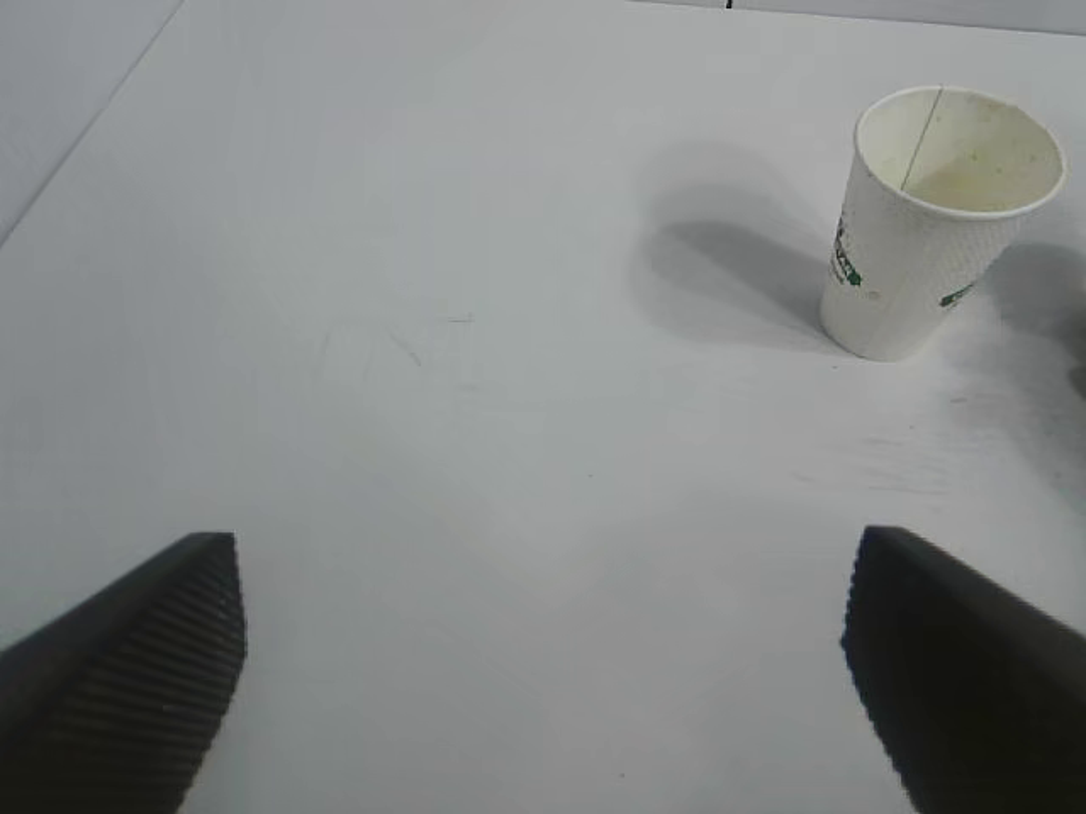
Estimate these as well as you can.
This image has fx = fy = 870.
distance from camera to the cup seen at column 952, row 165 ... 434 mm
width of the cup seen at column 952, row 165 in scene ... 78 mm
